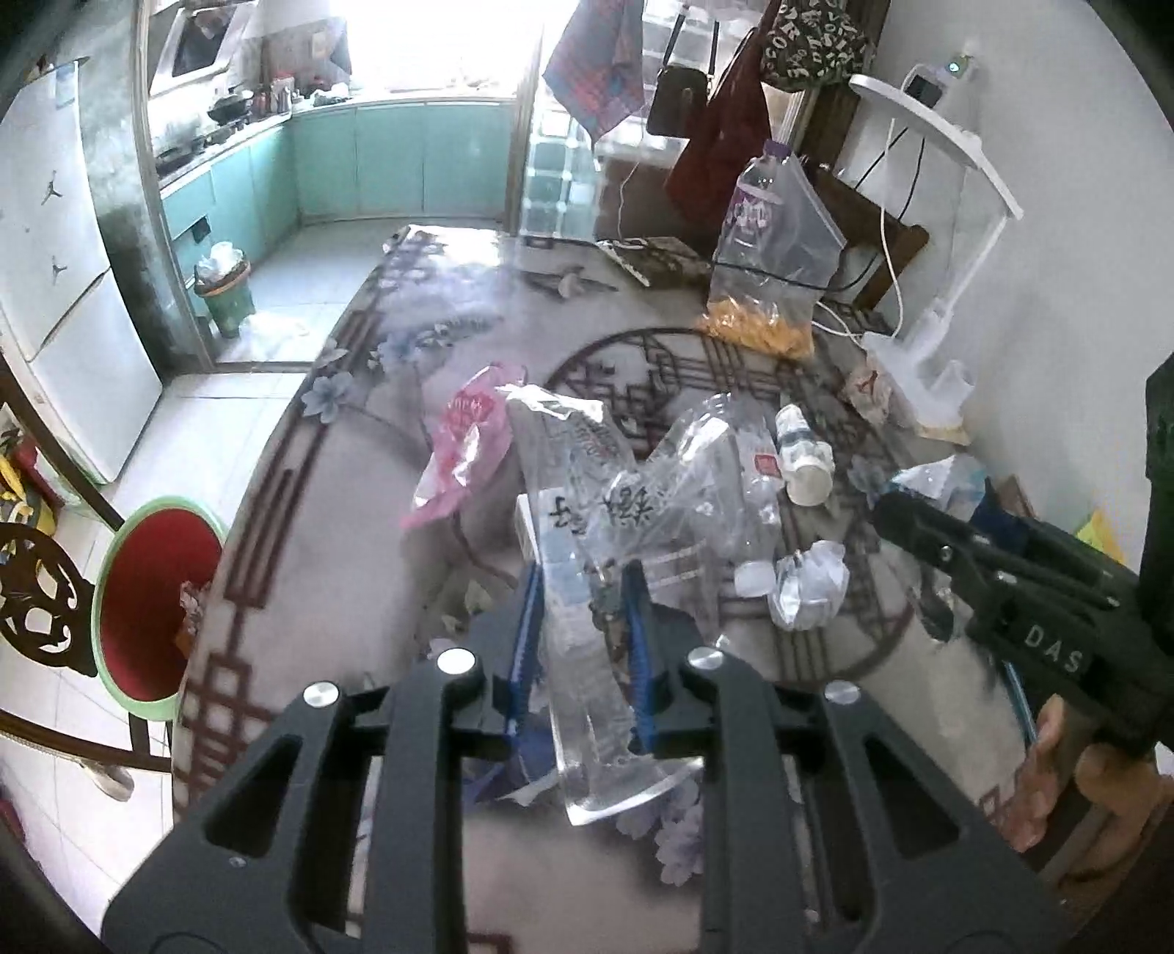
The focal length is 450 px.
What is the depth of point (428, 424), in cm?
37.6
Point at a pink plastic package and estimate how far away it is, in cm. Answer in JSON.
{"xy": [470, 439], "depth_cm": 32.2}
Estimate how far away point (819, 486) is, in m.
0.362
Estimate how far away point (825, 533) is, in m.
0.373
